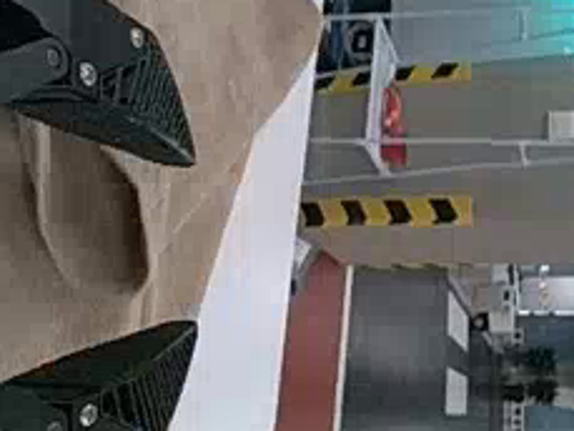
What's the range from the camera to the spot at pixel (184, 63)? Report lengths in m.
=> around 0.39 m
Distance from the spot at pixel (495, 8) to the spot at pixel (289, 124)? Report lengths in m.
=> around 2.17 m
How do the spot at pixel (58, 176) and the spot at pixel (517, 254) compare, which is closer to the camera?
=> the spot at pixel (58, 176)
Tell me which of the spot at pixel (495, 8) and the spot at pixel (560, 397) is more distant from the lens.
=> the spot at pixel (560, 397)
does the spot at pixel (417, 329) sit further than 2 m away from the lens
=> yes
In this photo, does the spot at pixel (289, 124) lie less than 0.2 m from the point the shot was taken from?
=> no
If you measured straight from the spot at pixel (58, 176) to the spot at pixel (184, 63) with a ruler, what would you get? Report lengths in m.
=> around 0.13 m
